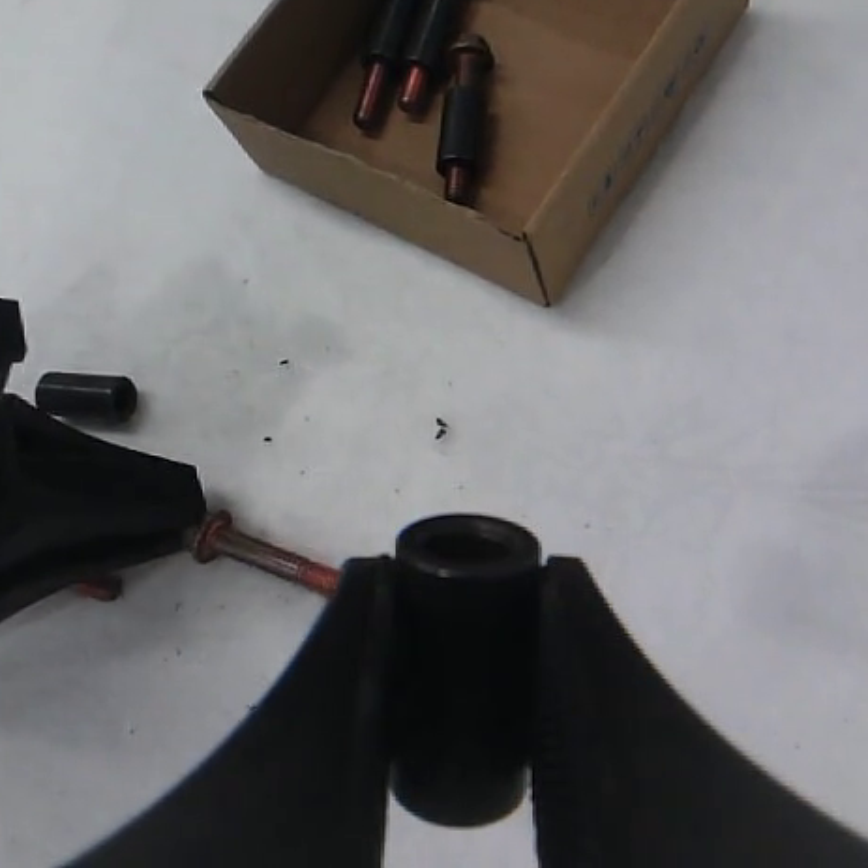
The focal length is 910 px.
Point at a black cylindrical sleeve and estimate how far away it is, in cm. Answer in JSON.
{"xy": [462, 702], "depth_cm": 10.4}
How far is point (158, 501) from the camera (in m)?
0.293
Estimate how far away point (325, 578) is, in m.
0.323
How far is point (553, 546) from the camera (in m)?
0.313
